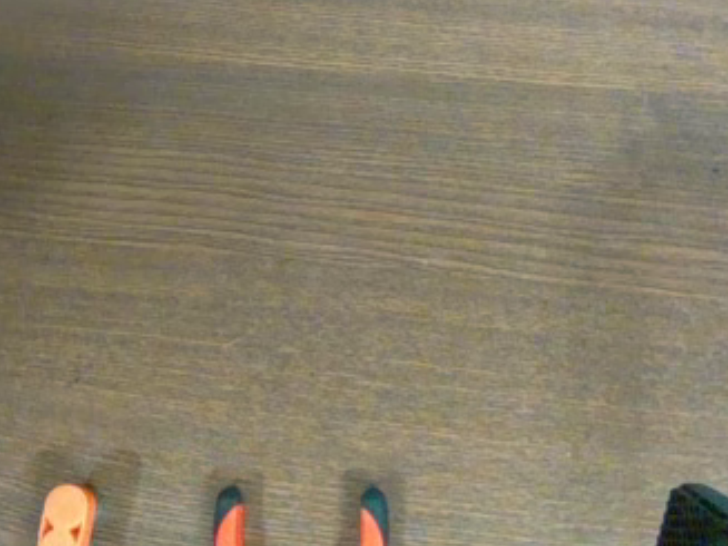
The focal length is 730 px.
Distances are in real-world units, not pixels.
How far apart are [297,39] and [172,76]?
7.0 centimetres

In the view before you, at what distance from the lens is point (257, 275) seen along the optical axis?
34.7cm

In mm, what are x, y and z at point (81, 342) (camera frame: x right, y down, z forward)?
(-137, 33, 342)

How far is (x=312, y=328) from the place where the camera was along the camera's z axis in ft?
1.106

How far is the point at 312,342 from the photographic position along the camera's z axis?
13.20 inches

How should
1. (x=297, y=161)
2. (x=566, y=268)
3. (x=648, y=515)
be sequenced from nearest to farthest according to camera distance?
(x=648, y=515) < (x=566, y=268) < (x=297, y=161)

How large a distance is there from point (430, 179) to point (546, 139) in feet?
0.198

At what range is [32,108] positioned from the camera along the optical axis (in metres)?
0.384

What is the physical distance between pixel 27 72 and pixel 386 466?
0.288 meters

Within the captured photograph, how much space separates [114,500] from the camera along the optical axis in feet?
1.043

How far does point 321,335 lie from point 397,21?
175 mm

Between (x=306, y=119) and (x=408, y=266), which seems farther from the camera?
(x=306, y=119)

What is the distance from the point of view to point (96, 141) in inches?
14.77

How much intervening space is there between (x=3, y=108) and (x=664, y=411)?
0.366 metres

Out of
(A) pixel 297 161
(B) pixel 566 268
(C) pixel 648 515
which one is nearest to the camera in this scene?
(C) pixel 648 515

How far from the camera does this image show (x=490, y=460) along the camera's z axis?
1.033ft

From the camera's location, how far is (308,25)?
389mm

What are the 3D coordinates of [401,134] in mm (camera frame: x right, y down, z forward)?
(18, -69, 365)

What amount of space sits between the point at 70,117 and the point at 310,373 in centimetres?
19.3

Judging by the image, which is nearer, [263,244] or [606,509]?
[606,509]

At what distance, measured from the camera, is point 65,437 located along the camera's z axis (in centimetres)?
32.8

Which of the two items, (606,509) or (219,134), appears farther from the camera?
(219,134)

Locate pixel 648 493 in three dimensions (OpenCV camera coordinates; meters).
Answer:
(0.118, 0.092, 0.307)
